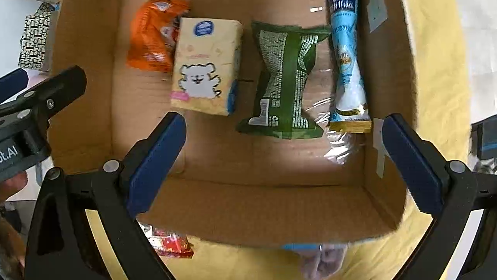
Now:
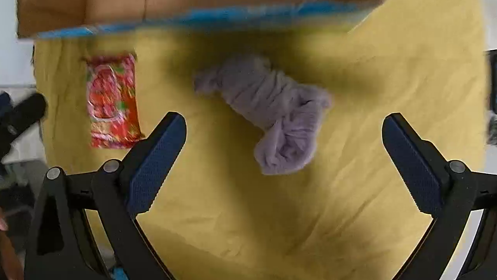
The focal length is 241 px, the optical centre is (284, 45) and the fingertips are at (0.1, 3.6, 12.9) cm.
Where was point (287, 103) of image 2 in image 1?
[322, 249]
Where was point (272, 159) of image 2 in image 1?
[314, 275]
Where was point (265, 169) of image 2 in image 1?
out of view
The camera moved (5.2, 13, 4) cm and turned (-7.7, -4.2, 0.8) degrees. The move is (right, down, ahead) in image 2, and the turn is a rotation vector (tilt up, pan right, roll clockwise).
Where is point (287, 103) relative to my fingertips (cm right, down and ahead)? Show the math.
In image 1: (322, 249)
Lens distortion: too large to triangulate
Depth by eye ≈ 15.6 cm
Right of the camera = (x - centre x) · depth / focal length = (287 - 284) · 15.6 / 241 = 0.2 cm
Down from the camera = (y - centre y) · depth / focal length = (103 - 45) · 15.6 / 241 = 3.8 cm
From the fingertips = (right, down, depth) - fingertips = (0.2, 3.8, 15.6) - (0.1, 3.6, 12.9) = (0.1, 0.2, 2.7) cm
Between the fingers? no
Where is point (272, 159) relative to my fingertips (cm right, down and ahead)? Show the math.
In image 1: (314, 275)
Lens distortion: too large to triangulate
Depth by eye ≈ 14.1 cm
Right of the camera ≈ -0.7 cm
Down from the camera ≈ 7.2 cm
From the fingertips = (right, down, depth) - fingertips = (-0.7, 7.2, 14.1) - (0.1, 3.6, 12.9) = (-0.8, 3.6, 1.2) cm
Between the fingers? no
